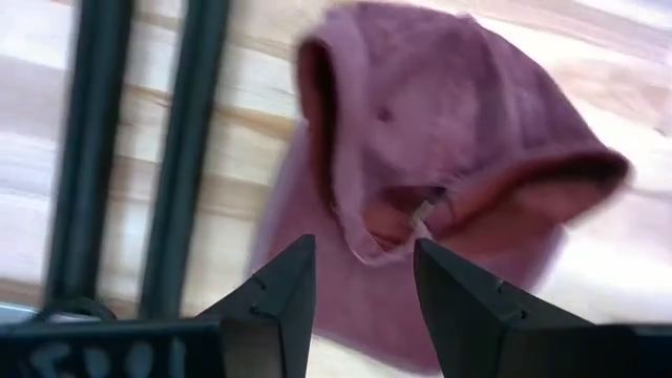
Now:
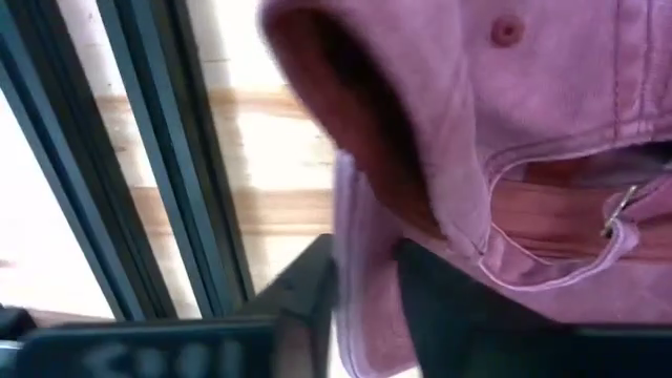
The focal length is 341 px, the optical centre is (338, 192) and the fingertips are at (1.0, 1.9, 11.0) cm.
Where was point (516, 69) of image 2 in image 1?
[387, 133]
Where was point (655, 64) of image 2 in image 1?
[446, 147]
